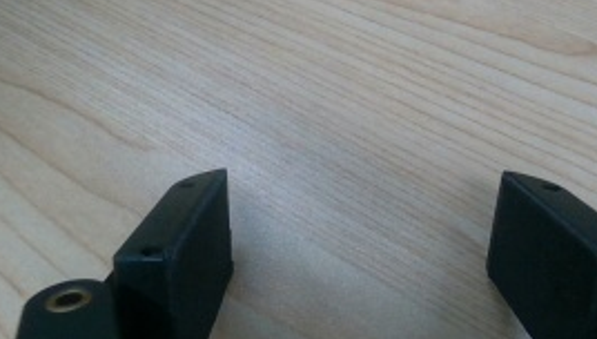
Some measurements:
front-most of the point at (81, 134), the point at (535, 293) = The point at (535, 293).
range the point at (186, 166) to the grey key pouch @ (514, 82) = Not in the image.
